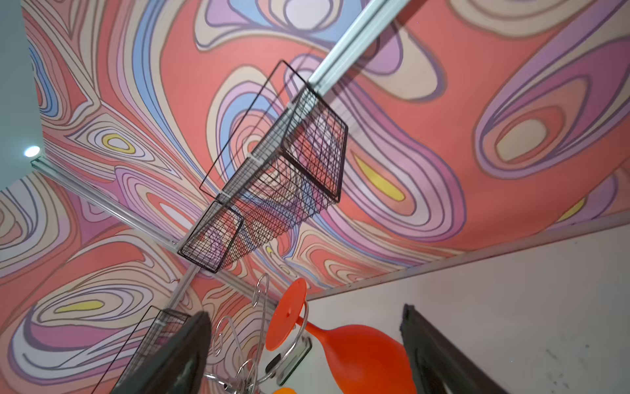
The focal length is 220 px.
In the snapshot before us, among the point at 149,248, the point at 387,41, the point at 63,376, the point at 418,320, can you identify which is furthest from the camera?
the point at 149,248

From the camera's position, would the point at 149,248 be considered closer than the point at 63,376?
No

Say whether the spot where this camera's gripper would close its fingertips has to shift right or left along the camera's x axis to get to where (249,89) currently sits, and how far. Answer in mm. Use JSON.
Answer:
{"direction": "left", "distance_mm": 95}

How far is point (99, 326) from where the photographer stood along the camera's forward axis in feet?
2.121

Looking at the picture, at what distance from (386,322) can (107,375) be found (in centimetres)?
77.4

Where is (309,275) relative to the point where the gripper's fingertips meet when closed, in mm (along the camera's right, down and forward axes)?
(27, 206, 666)

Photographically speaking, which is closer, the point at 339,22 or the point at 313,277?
the point at 339,22

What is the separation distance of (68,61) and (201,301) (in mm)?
751

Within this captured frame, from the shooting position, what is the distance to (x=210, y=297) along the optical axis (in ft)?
2.832

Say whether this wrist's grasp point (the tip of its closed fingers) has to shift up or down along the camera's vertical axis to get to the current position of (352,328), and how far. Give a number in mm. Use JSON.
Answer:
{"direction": "down", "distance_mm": 86}

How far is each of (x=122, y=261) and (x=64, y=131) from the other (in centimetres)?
40.1

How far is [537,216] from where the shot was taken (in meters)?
0.388

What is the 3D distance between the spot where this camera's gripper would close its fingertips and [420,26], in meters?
0.341

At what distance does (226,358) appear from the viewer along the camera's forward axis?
0.810 m

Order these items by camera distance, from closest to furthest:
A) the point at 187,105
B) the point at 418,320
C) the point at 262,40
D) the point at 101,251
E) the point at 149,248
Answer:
the point at 418,320
the point at 262,40
the point at 187,105
the point at 101,251
the point at 149,248

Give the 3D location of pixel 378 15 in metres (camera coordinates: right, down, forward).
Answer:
(0.088, -0.196, 0.255)

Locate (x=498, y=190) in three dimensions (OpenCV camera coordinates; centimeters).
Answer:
(34.0, -0.9, 38.0)

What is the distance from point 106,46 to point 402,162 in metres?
0.601

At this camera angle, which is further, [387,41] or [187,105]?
[187,105]

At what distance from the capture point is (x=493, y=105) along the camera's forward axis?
1.007 ft

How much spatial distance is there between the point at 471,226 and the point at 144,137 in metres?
0.773

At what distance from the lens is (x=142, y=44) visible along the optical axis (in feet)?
1.321

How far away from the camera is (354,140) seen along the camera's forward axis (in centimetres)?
40.1

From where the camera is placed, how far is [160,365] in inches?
2.58

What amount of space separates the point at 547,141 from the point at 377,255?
0.384 meters

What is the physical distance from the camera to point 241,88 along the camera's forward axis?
15.82 inches

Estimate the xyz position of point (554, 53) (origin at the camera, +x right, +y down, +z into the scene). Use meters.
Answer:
(0.294, -0.156, 0.257)
